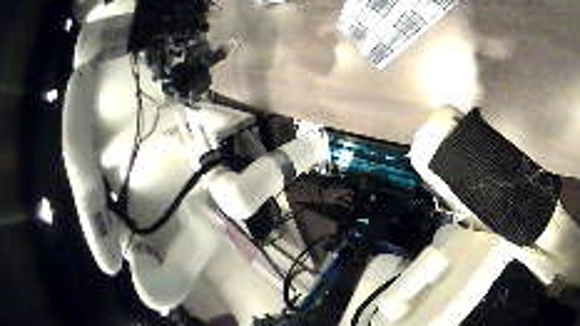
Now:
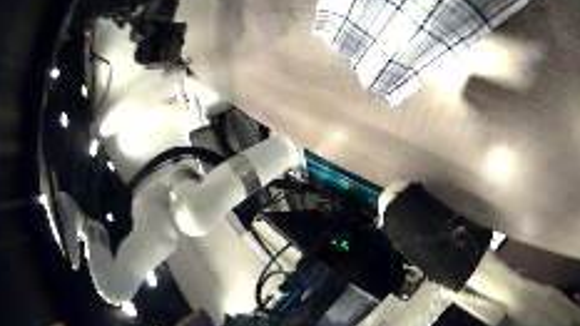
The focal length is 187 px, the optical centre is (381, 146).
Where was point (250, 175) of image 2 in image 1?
[287, 164]
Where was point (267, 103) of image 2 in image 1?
[302, 100]
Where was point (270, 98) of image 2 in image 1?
[305, 95]
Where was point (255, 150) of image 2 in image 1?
[286, 146]
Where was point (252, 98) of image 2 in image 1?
[287, 99]
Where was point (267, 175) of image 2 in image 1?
[298, 165]
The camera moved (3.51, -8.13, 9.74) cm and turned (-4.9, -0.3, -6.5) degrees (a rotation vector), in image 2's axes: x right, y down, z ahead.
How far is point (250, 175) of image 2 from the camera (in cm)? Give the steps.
Same point in image 1: (287, 164)
Lens distortion: too large to triangulate
Depth by eye ≈ 34.7 cm
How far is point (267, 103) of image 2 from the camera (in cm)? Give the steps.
Same point in image 1: (302, 100)
Lens distortion: too large to triangulate
Depth by eye ≈ 28.3 cm
